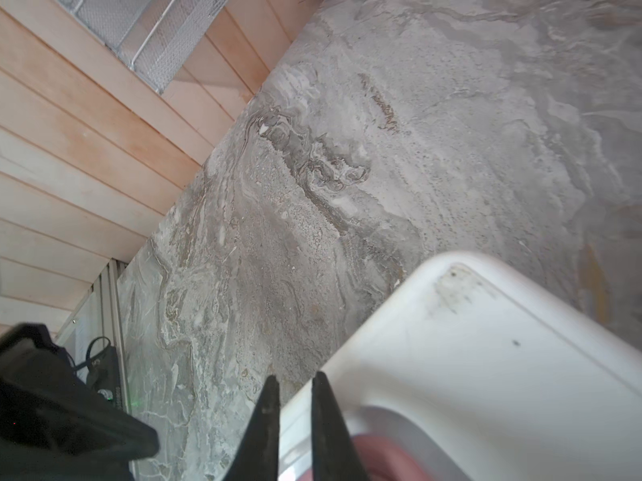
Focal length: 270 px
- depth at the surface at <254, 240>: 34 cm.
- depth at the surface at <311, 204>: 32 cm.
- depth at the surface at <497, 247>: 21 cm.
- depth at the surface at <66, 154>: 42 cm.
